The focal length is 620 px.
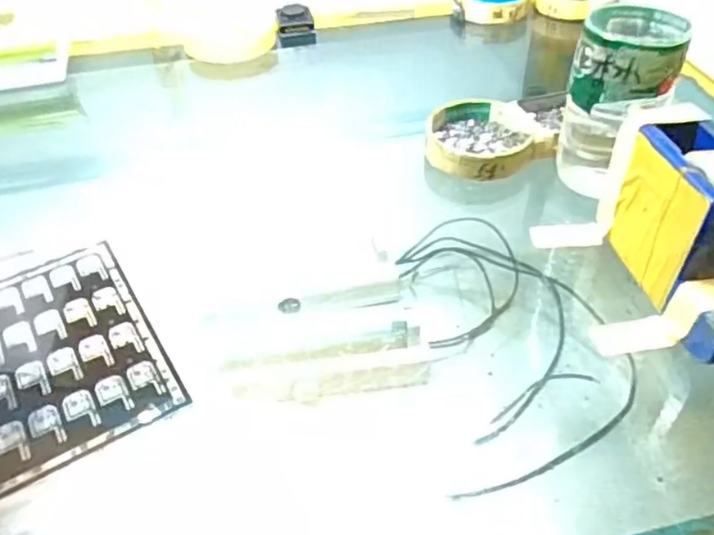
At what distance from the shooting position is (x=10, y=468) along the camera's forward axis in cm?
29.1

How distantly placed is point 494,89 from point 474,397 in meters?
0.426

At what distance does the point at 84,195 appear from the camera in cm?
89.1

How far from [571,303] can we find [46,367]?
446 mm

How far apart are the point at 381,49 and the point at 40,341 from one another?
536 millimetres

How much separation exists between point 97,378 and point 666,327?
30.8 cm

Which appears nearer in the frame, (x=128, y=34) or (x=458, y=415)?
(x=458, y=415)

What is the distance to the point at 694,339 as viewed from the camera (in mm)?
317

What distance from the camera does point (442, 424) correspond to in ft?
1.699

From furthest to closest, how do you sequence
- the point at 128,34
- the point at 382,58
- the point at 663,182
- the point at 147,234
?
the point at 147,234 → the point at 382,58 → the point at 128,34 → the point at 663,182

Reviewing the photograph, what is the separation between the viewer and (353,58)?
740mm

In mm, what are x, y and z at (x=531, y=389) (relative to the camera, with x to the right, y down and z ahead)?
(149, 104, 525)

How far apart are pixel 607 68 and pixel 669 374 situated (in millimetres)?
283

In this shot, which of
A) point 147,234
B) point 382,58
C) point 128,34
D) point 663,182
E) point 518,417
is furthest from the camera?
point 147,234

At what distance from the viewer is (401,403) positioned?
0.526 metres

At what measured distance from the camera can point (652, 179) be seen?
1.121 feet

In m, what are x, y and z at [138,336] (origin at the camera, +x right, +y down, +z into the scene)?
(-0.123, 0.039, 0.350)

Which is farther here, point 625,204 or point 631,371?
point 631,371

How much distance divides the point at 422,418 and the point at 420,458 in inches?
1.30

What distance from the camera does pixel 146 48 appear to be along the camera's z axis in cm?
68.2

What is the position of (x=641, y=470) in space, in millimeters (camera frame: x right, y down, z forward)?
(217, 155, 468)

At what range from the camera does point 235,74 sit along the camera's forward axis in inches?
27.06

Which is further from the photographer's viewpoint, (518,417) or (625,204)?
(518,417)
